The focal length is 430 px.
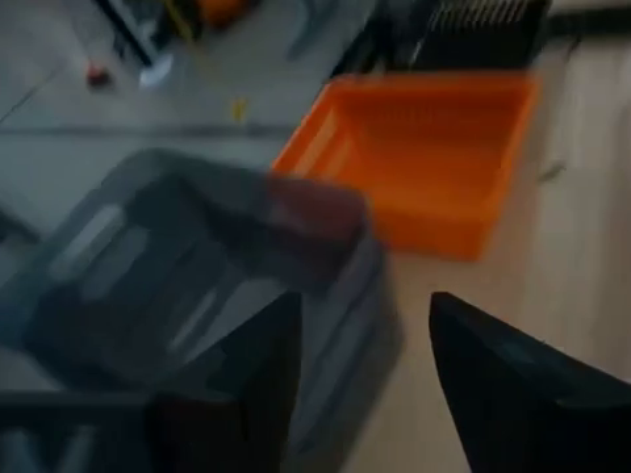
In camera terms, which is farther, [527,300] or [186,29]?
[186,29]

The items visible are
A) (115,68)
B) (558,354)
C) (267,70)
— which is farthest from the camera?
(115,68)

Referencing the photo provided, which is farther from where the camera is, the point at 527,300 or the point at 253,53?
the point at 253,53

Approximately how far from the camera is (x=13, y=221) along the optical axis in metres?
2.274

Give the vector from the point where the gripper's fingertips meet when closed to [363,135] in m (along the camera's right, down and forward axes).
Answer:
(0.022, -0.098, 0.219)

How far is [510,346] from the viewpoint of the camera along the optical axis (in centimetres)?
7.4

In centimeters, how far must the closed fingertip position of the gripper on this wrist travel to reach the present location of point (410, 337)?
30.3

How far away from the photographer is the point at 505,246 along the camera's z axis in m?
0.412

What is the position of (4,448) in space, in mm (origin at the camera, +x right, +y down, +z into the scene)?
(-25, 17, 35)

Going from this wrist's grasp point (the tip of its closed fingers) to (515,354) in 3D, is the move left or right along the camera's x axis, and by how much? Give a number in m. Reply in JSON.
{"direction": "right", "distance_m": 0.019}

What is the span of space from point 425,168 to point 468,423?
24.9cm

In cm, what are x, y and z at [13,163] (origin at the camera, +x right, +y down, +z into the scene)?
(-227.1, -54.9, 329.1)

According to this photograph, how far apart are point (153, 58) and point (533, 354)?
3.811 meters

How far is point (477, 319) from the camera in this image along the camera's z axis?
8.6cm

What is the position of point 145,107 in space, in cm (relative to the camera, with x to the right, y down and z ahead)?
(-121.2, -92.3, 309.2)

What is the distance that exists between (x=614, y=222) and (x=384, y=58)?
0.862 ft

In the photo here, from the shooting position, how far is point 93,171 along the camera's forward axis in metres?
2.761

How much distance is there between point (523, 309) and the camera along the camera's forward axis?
368 millimetres

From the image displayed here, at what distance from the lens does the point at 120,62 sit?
3.797 m

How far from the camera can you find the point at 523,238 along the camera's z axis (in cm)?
41.0

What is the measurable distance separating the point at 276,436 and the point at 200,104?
2954 millimetres

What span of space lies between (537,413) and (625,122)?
51.5cm

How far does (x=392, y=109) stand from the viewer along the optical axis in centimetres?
29.9

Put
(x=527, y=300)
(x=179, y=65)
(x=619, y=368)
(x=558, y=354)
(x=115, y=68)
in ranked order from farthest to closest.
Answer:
1. (x=115, y=68)
2. (x=179, y=65)
3. (x=527, y=300)
4. (x=619, y=368)
5. (x=558, y=354)

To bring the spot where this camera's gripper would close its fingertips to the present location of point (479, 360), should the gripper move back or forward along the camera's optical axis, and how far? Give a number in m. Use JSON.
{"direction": "back", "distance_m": 0.030}

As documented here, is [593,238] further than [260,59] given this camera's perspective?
No

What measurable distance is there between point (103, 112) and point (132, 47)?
53.4 cm
